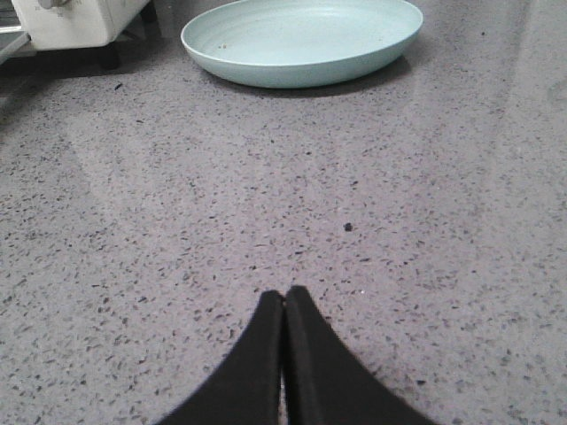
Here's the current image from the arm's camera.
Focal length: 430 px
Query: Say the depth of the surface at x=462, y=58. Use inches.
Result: About 13.6 in from the camera.
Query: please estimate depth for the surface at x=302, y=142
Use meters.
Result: 0.263 m.
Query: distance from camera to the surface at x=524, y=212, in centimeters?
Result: Approximately 20.0 cm.
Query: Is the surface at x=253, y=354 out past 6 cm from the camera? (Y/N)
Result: Y
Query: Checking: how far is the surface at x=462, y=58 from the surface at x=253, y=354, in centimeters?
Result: roughly 33.4 cm
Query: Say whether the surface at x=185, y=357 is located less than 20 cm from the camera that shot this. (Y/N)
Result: Y
